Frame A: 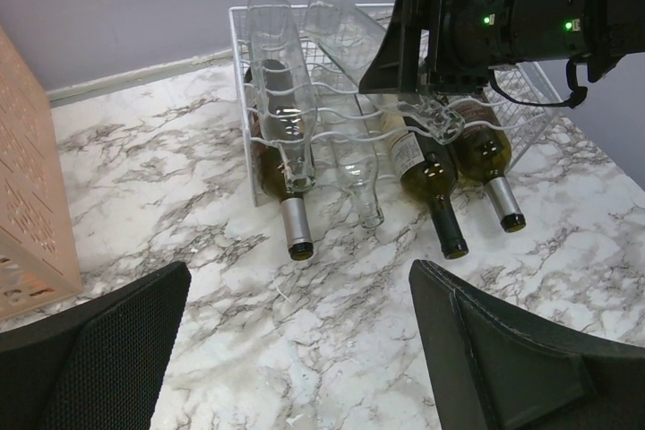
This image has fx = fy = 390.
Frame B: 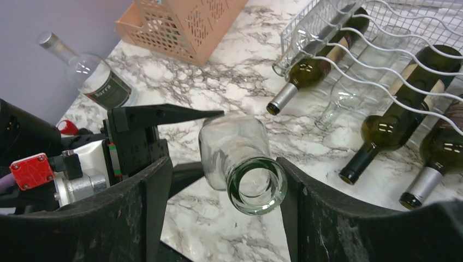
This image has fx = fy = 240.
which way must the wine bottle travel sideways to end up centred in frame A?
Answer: left
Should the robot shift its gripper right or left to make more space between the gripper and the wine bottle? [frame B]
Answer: left
